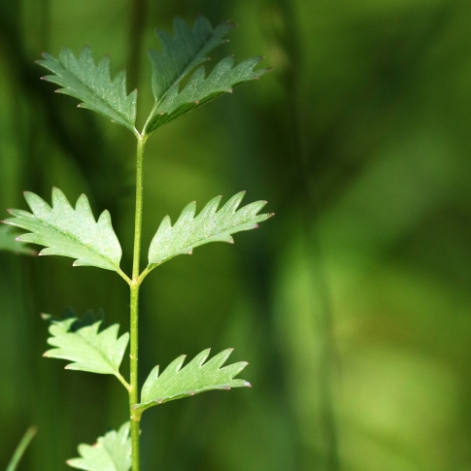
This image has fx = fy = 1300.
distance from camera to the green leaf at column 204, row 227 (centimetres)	18.6
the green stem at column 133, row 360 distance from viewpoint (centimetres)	18.6
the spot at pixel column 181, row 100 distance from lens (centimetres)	18.2
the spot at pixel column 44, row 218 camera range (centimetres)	19.0
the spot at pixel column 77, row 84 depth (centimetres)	18.8
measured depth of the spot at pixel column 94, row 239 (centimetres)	18.9
